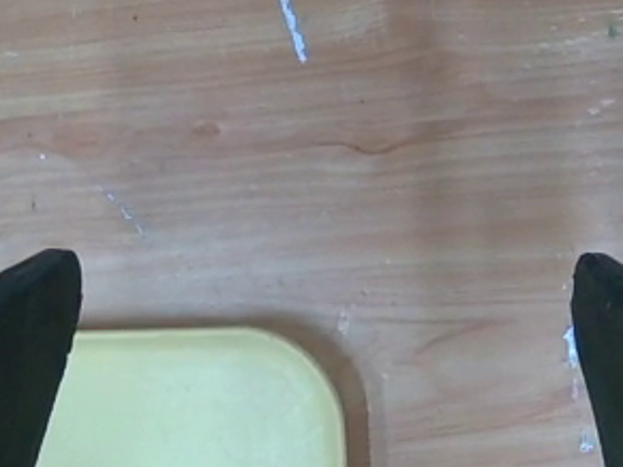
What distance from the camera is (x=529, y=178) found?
0.890ft

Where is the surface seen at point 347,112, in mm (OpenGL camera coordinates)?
(13, 42, -284)

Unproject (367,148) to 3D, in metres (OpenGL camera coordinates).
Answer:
(0.019, 0.029, -0.283)

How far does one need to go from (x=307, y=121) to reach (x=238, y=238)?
48mm

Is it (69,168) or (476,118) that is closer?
(476,118)

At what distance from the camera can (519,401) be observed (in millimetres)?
275

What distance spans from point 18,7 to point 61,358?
0.20 meters

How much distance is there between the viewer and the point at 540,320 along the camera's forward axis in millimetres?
272

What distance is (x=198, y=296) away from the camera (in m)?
0.30

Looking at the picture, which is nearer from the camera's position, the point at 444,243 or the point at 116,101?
the point at 444,243

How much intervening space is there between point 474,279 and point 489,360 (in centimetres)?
2.7

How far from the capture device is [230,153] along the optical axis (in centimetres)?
29.4

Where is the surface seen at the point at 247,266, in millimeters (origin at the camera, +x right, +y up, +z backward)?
(-22, -11, -294)

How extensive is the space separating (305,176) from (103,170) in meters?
0.07

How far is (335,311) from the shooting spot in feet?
0.94

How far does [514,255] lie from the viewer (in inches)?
10.77

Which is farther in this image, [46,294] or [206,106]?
[206,106]

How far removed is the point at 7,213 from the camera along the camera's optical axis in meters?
0.31

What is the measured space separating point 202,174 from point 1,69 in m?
0.09

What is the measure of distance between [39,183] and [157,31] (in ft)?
0.23

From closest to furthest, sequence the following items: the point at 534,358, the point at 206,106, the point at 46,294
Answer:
the point at 46,294
the point at 534,358
the point at 206,106

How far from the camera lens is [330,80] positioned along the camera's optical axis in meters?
0.28

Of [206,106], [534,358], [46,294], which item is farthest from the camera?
[206,106]
